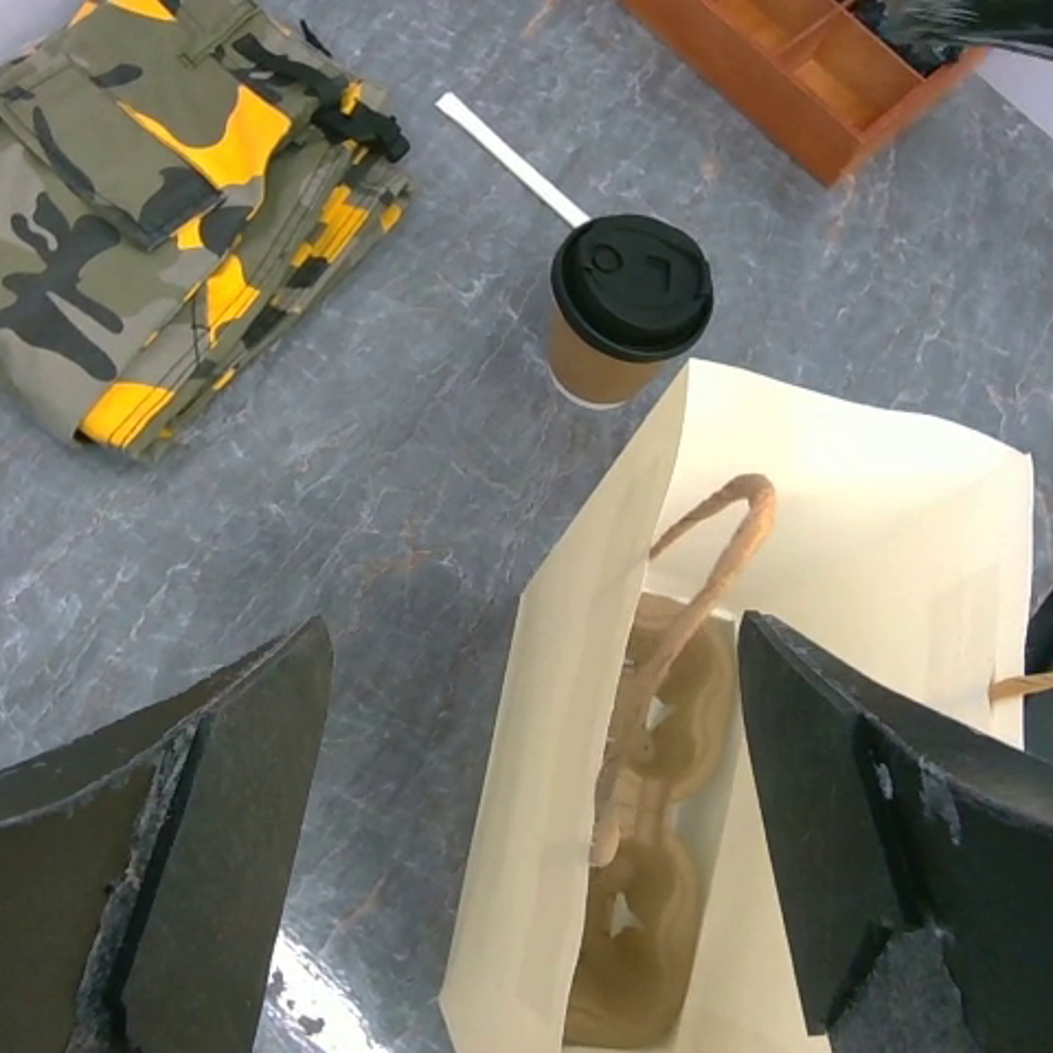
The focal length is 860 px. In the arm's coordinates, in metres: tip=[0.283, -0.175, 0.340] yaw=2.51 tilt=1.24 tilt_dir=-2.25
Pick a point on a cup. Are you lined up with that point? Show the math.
Cup: pixel (632, 286)
Spot straight below the gripper: (444, 777)
Error right in the image ≈ 0.083 m
Error up in the image ≈ 0.238 m
Image right, in the arm's axes = (cos(yaw), sin(yaw)) = (cos(2.51), sin(2.51)) = (-0.807, 0.590)
Image up, in the arm's axes = (-sin(yaw), cos(yaw)) = (-0.590, -0.807)
Move = error right × image right + error up × image up = 0.083 × (-0.807, 0.590) + 0.238 × (-0.590, -0.807) = (-0.207, -0.143) m
Goal = tip + move = (0.283, -0.175) + (-0.207, -0.143) = (0.076, -0.318) m
Length of the move = √((-0.207)² + (-0.143)²) = 0.252 m
Lined up (within 0.02 m)? 0.252 ≥ 0.02, so no
